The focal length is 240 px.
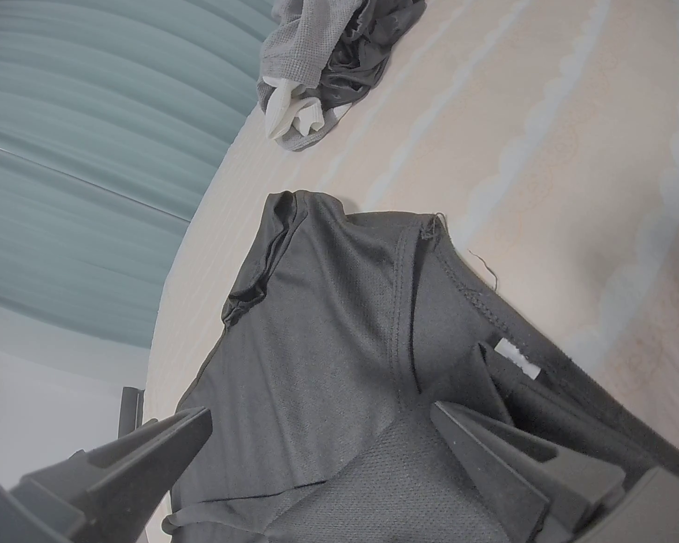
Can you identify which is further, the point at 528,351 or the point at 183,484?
the point at 183,484

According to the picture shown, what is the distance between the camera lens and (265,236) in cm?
25.1

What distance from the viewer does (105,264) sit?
1.313 metres

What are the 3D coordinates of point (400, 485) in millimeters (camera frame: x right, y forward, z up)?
(28, 79, -89)

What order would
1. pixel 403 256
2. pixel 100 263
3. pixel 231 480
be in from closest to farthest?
1. pixel 403 256
2. pixel 231 480
3. pixel 100 263

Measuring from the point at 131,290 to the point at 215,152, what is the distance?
131.2 centimetres

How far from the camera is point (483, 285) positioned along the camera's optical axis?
99 millimetres

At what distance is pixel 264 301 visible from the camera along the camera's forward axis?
0.229 meters

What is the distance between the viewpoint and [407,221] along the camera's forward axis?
13.2 centimetres

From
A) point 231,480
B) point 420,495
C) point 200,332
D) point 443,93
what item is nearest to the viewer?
point 420,495

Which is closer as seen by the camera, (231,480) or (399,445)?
(399,445)

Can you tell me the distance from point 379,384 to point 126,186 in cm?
177.1

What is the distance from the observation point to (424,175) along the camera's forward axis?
0.147 meters

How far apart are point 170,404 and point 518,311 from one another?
0.645 m

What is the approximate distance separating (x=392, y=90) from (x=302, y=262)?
18.7 centimetres

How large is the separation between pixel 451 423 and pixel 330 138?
0.282 meters

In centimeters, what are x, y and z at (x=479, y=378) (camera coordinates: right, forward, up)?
(5.3, 7.9, -3.9)

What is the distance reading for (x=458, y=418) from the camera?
70 millimetres

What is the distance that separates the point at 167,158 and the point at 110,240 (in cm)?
73.0

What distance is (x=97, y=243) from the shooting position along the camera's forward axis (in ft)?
3.950

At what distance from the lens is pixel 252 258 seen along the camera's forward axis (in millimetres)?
261

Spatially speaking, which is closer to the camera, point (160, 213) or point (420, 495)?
point (420, 495)

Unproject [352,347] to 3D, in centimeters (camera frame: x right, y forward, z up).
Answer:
(0.8, 13.8, -4.4)
